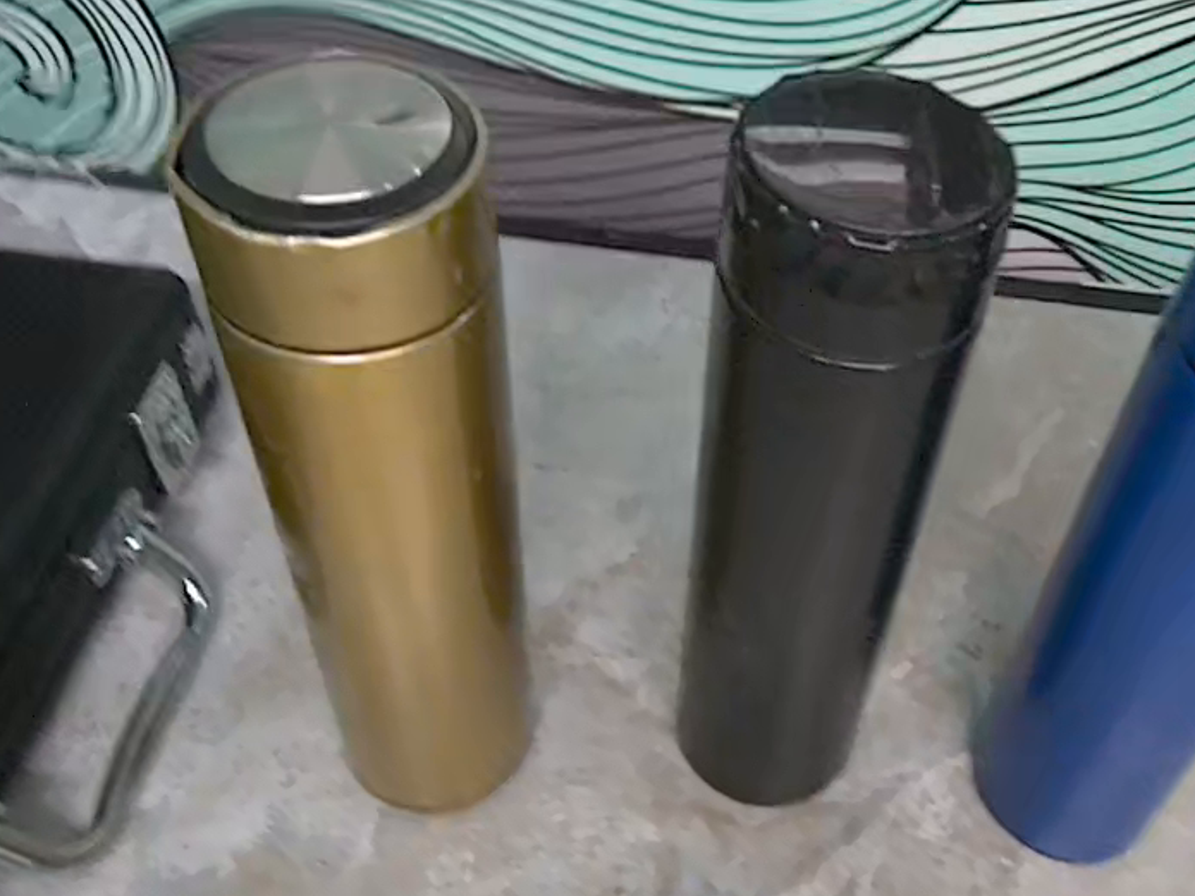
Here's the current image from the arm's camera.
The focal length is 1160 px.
### I'm curious how wide the dark lid at (870,177) is. I need it in cm. Digits only.
5.8

### From this photo, how wide is the thermos cap at (332,155)? I need it in cm. Digits only.
5.7

